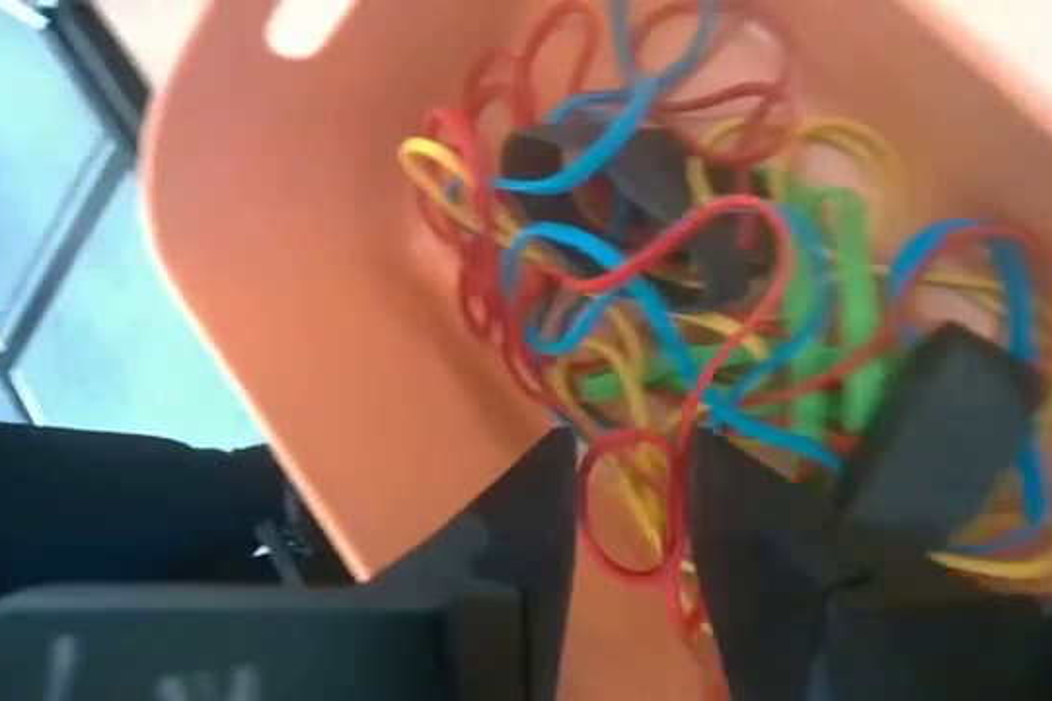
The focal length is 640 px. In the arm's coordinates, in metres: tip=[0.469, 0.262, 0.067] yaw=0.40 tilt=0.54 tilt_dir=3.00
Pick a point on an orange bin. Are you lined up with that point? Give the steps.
Orange bin: at (310, 271)
Going straight down, the gripper lands at: (691, 417)
Offset right in the picture ~ -0.095 m
Offset up in the picture ~ 0.032 m
Picture right, in the arm's axes = (cos(yaw), sin(yaw)) = (cos(0.40), sin(0.40)) = (0.921, 0.389)
Picture up, in the arm's axes = (-sin(yaw), cos(yaw)) = (-0.389, 0.921)
Move = offset right * picture right + offset up * picture up = -0.095 * (0.921, 0.389) + 0.032 * (-0.389, 0.921) = (-0.100, -0.007) m
Goal = tip + move = (0.469, 0.262) + (-0.100, -0.007) = (0.369, 0.255) m
Distance to move = sqrt((-0.100)**2 + (-0.007)**2) = 0.100 m
Lined up (within 0.02 m)? 0.100 >= 0.02, so no
